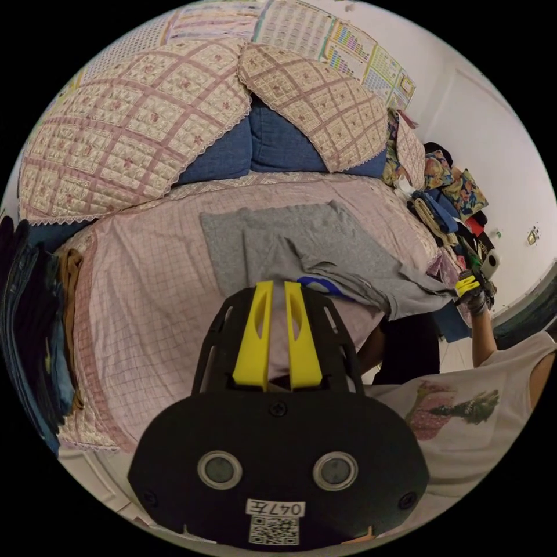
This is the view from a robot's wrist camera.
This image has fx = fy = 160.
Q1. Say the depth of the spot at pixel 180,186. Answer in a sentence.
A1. Looking through the camera, the spot at pixel 180,186 is about 522 mm away.

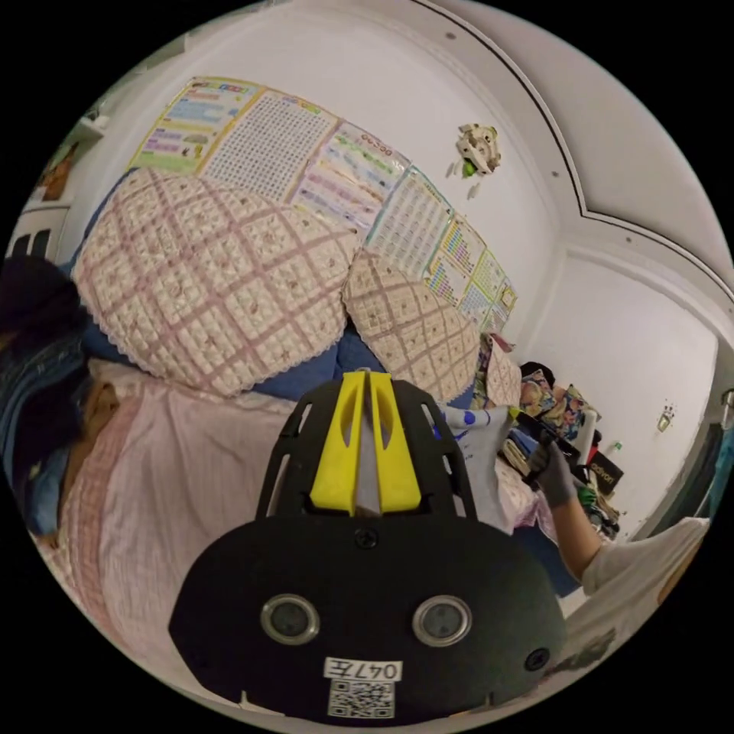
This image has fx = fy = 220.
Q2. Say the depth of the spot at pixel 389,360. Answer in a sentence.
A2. Looking through the camera, the spot at pixel 389,360 is about 1006 mm away.

